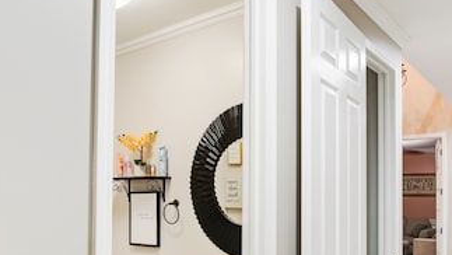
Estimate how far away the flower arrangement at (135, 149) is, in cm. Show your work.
Edge pixels: (117, 140), (156, 140)
Physical size ≈ 29.9 cm
Size in pixels = 156 − 117 = 39 px
Focal length ≈ 420 px
Depth = focal length × physical size / size in pixels = 420 × 29.9 / 39 = 322.0 cm
